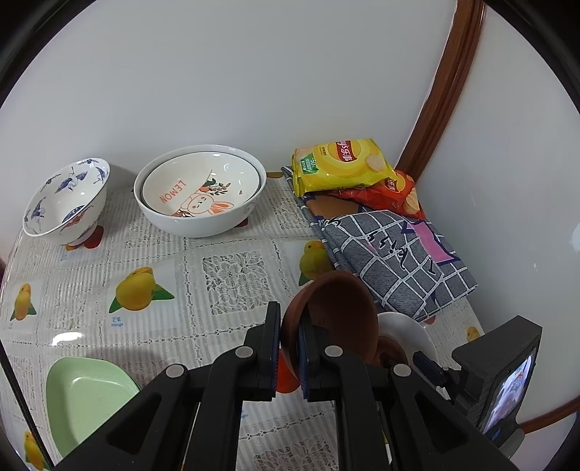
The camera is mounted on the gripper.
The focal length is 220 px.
Compared with the tilted brown bowl near 337,315, is the point at 285,274 farther from the camera? True or false? true
Need the camera-distance difference: the table near 232,275 minus the point at 342,354. Reply in plain English. In this image, the table near 232,275 is behind the point at 342,354 by roughly 19.9 centimetres.
is the point at 208,122 closer than 10 centimetres to the camera
True or false? false
Between the point at 366,374 and the point at 211,83, which is nearer the lens? Reply in plain English. For the point at 211,83 versus the point at 366,374, closer to the camera is the point at 366,374.
Of the point at 353,257 and the point at 373,328, is the latter farther from the camera? True or false? false
